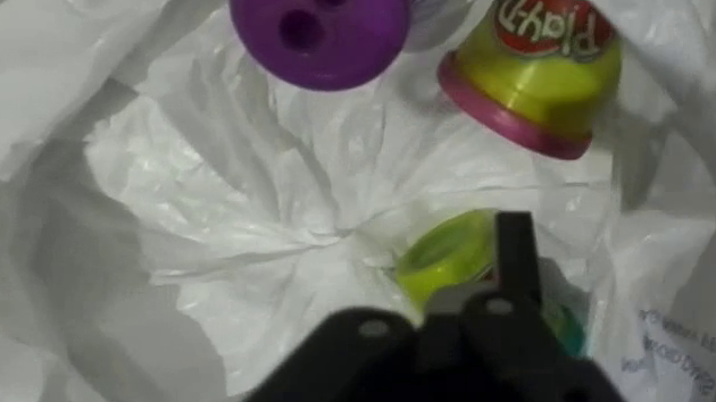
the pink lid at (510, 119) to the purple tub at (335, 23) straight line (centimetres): 5.5
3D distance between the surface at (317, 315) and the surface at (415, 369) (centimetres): 21.1
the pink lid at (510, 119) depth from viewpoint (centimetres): 22.5
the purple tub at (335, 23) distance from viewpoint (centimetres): 20.8
